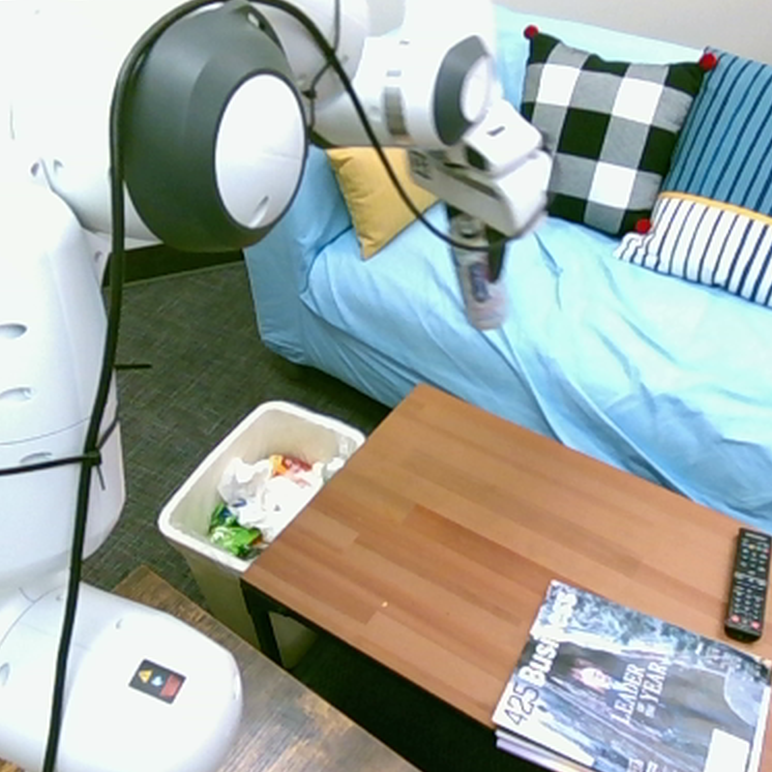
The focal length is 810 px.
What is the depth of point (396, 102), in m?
0.711
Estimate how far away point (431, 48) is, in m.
0.698
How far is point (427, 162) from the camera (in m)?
0.921
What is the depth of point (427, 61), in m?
0.695
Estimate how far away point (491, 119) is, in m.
0.818
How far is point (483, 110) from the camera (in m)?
0.738
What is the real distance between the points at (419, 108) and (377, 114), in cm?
4.0
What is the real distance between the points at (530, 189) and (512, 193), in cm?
2.4
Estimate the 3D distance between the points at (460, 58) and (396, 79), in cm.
5.8
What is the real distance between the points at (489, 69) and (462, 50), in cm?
4.3
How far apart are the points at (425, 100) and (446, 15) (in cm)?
8.2
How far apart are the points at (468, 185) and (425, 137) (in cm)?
15.6
